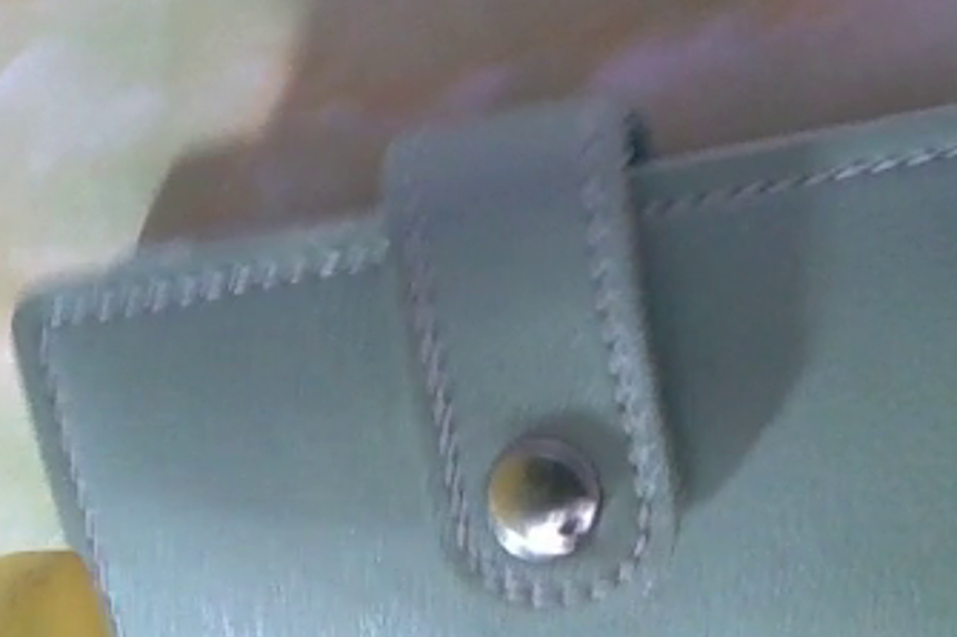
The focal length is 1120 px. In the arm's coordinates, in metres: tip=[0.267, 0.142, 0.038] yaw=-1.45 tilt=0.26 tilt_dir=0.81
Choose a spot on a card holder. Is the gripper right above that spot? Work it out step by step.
Card holder: pixel (652, 529)
Going straight down, the gripper lands at: (660, 560)
Offset right in the image ≈ -0.001 m
Offset up in the image ≈ 0.003 m
Image right, in the arm's axes = (cos(yaw), sin(yaw)) = (cos(-1.45), sin(-1.45)) = (0.121, -0.993)
Image up, in the arm's axes = (-sin(yaw), cos(yaw)) = (0.993, 0.121)
Move = offset right · image right + offset up · image up = -0.001 · (0.121, -0.993) + 0.003 · (0.993, 0.121) = (0.003, 0.001) m
Target = tip + move = (0.267, 0.142) + (0.003, 0.001) = (0.270, 0.143) m
Distance to move = √(0.003² + 0.001²) = 0.003 m
Lined up (within 0.02 m)? 0.003 < 0.02, so yes
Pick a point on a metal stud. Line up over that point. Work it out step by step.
Metal stud: pixel (544, 498)
Going straight down, the gripper lands at: (660, 560)
Offset right in the image ≈ -0.010 m
Offset up in the image ≈ 0.006 m
Image right, in the arm's axes = (cos(yaw), sin(yaw)) = (cos(-1.45), sin(-1.45)) = (0.121, -0.993)
Image up, in the arm's axes = (-sin(yaw), cos(yaw)) = (0.993, 0.121)
Move = offset right · image right + offset up · image up = -0.010 · (0.121, -0.993) + 0.006 · (0.993, 0.121) = (0.005, 0.011) m
Target = tip + move = (0.267, 0.142) + (0.005, 0.011) = (0.272, 0.153) m
Distance to move = √(0.005² + 0.011²) = 0.012 m
Lined up before the move (within 0.02 m)? 0.012 < 0.02, so yes
